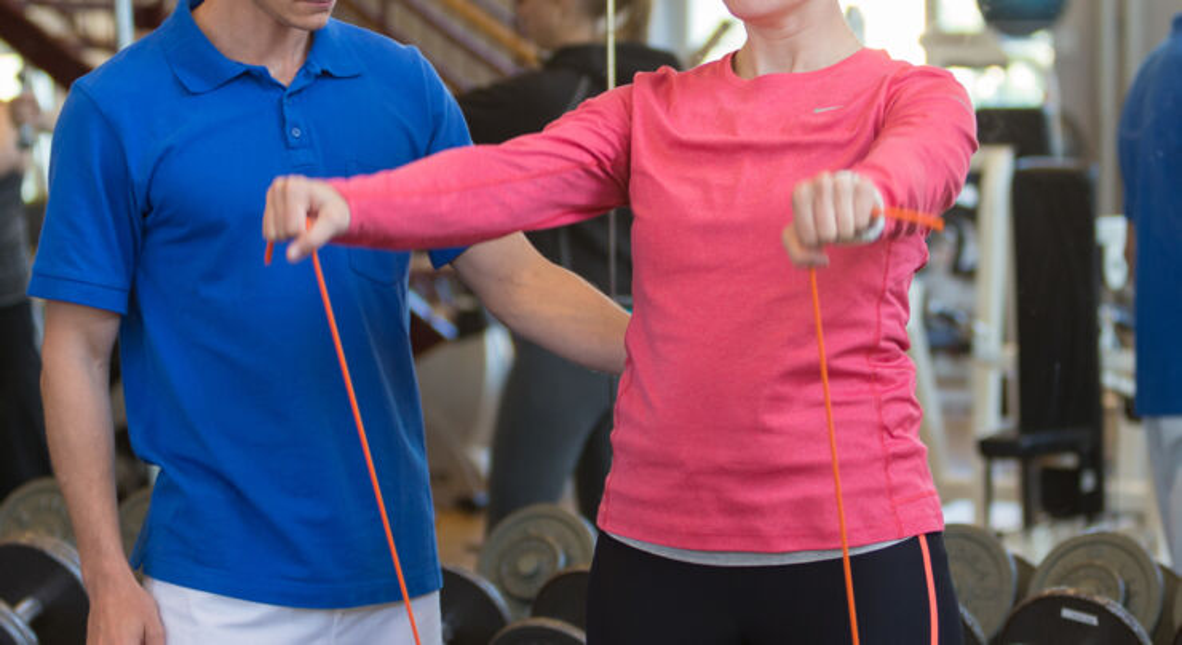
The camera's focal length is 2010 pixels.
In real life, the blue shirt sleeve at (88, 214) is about 0.27 meters long.
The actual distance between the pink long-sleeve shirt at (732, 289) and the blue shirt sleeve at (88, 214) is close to 0.82 meters.
